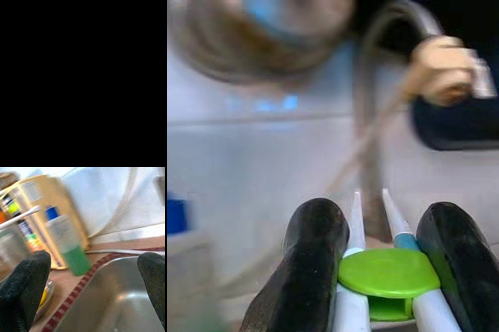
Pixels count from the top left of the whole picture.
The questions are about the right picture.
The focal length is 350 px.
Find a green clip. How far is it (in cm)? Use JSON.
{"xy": [389, 273], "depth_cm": 8.2}
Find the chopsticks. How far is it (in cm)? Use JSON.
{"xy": [354, 331], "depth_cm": 6.5}
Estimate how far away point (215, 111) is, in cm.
43.8
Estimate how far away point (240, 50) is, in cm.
39.9
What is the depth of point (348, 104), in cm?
49.1
